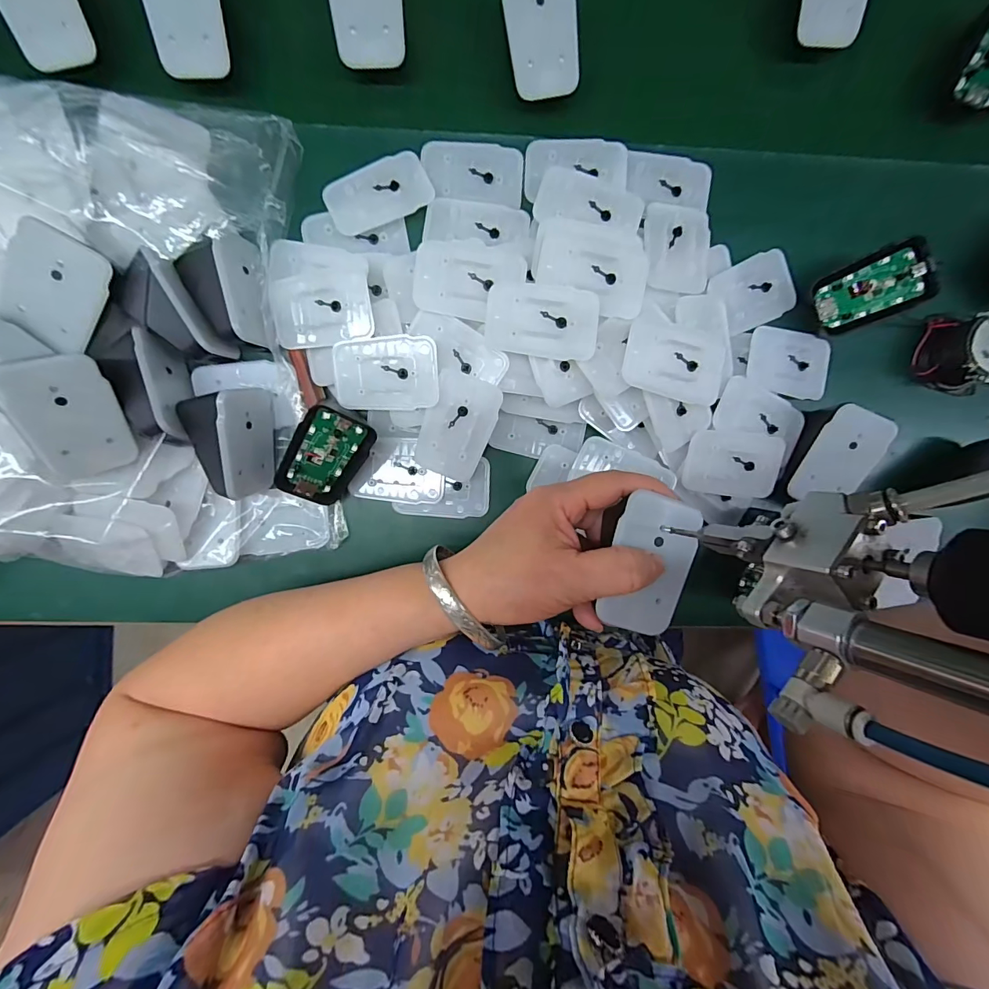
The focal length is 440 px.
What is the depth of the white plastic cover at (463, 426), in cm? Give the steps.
Endpoints: (477, 378), (438, 473)
Real size ≈ 6.9 cm
Size in pixels = √((477 − 438)² + (473 − 378)²) = 103 px
Depth = focal length × real size ÷ size in pixels = 440 × 6.9 ÷ 103 = 29.5 cm
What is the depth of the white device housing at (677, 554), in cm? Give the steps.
Endpoints: (662, 495), (626, 630)
Real size ≈ 7.2 cm
Size in pixels = √((662 − 626)² + (630 − 495)²) = 140 px
Depth = focal length × real size ÷ size in pixels = 440 × 7.2 ÷ 140 = 22.6 cm
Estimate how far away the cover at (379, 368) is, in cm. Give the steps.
Endpoints: (333, 372), (438, 372)
Real size ≈ 6.8 cm
Size in pixels = 438 − 333 = 105 px
Depth = focal length × real size ÷ size in pixels = 440 × 6.8 ÷ 105 = 28.5 cm
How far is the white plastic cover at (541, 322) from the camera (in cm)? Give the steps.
Endpoints: (485, 317), (597, 329)
Real size ≈ 7.2 cm
Size in pixels = √((597 − 485)² + (329 − 317)²) = 113 px
Depth = focal length × real size ÷ size in pixels = 440 × 7.2 ÷ 113 = 28.0 cm
